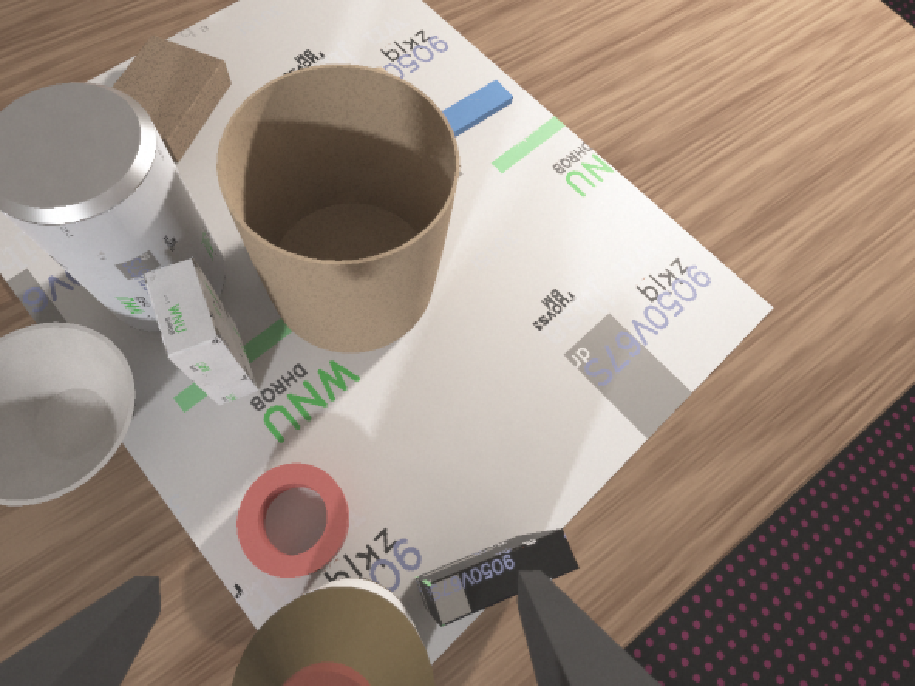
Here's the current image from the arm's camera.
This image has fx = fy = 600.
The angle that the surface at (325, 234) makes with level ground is 0°.
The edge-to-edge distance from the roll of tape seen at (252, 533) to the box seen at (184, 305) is 4.5 cm.
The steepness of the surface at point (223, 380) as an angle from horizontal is 90°.
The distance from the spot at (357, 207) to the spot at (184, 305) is 14.1 cm.
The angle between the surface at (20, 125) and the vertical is 90°.
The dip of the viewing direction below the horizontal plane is 69°.
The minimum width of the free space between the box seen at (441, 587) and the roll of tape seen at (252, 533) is 3.8 cm.
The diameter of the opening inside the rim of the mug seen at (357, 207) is 9.5 cm.
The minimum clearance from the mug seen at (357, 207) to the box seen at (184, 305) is 2.2 cm.
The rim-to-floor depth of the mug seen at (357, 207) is 10.7 cm.
